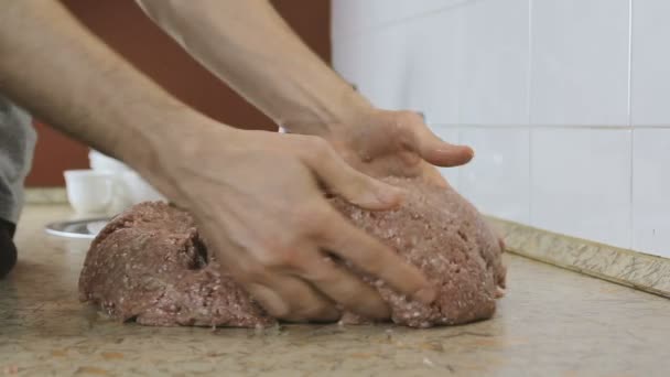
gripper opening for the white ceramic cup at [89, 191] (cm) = 7.5
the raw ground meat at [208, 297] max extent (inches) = 12.2
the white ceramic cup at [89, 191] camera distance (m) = 1.822
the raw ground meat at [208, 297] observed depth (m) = 0.967
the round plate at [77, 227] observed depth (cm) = 161.1
